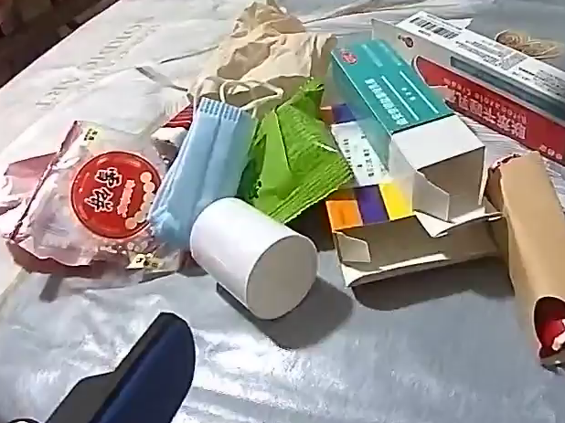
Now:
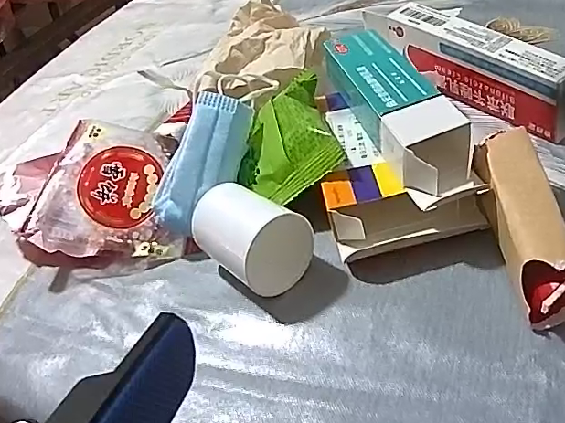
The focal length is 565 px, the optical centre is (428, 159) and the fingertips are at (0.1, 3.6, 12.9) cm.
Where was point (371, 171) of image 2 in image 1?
[378, 191]
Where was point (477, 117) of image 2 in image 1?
[488, 138]
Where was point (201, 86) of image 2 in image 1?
[202, 91]
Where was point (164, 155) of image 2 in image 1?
[162, 163]
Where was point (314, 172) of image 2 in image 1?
[319, 189]
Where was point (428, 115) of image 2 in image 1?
[441, 137]
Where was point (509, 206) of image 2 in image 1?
[523, 237]
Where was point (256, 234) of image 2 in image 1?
[258, 259]
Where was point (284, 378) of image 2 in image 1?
[285, 407]
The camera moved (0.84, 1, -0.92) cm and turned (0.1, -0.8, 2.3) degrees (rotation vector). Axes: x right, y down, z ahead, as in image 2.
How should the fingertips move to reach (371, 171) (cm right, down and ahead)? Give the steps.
Same point in image 1: (378, 191)
Lens distortion: small
Corrected for the turn = (378, 191) rotated by (-0.1, 0.8, -2.3) degrees = (387, 194)
Disparity in y = 194 - 171 = 23 px
Pixels from centre = 194 - 159 = 35 px
Depth = (focal length * move down - pixels from centre * move ahead) / disparity = (565 * 1 - 35 * (-0.92)) / 23 = (565 - (-32.2)) / 23 = 597.2 / 23 = 26.0 cm
Right of the camera = (x - centre x) * depth / focal length = (371 - 428) * 26.0 / 565 = -2.6 cm
Down from the camera = (y - centre y) * depth / focal length = (171 - 159) * 26.0 / 565 = 0.6 cm
Offset = (right, down, depth) - fingertips = (-2.6, 0.6, 26.0) - (0.1, 3.6, 12.9) = (-2.7, -3.0, 13.1) cm
Between the fingers? no
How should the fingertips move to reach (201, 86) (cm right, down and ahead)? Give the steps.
Same point in image 1: (202, 91)
Lens distortion: too large to triangulate
Estimated depth ~ 32.4 cm
Right of the camera ~ -13.9 cm
Down from the camera ~ -4.5 cm
Offset = (right, down, depth) - fingertips = (-13.9, -4.5, 32.4) - (0.1, 3.6, 12.9) = (-14.0, -8.1, 19.5) cm
Between the fingers? no
